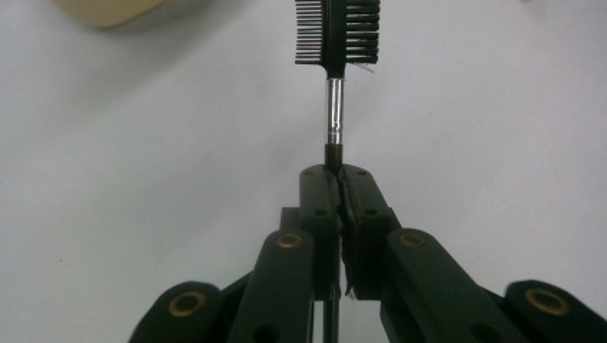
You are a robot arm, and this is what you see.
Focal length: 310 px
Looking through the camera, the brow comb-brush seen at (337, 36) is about 81 mm away.
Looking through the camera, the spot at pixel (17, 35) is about 138 mm away.
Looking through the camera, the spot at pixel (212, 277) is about 137 mm away.
